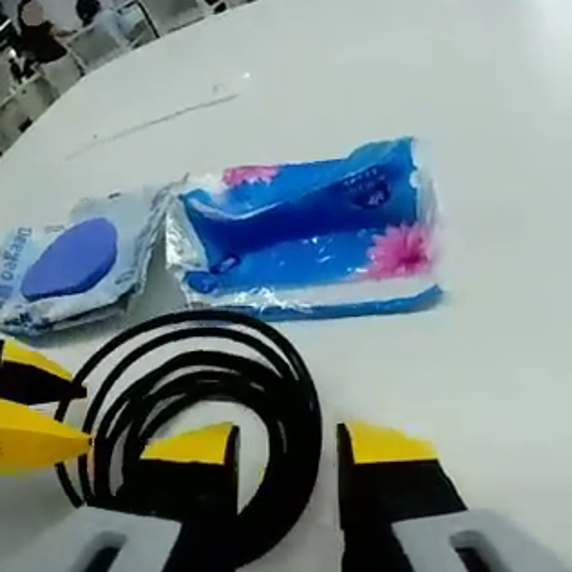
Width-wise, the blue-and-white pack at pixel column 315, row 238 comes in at 13.7 cm.
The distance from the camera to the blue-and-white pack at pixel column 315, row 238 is 19.4 cm.
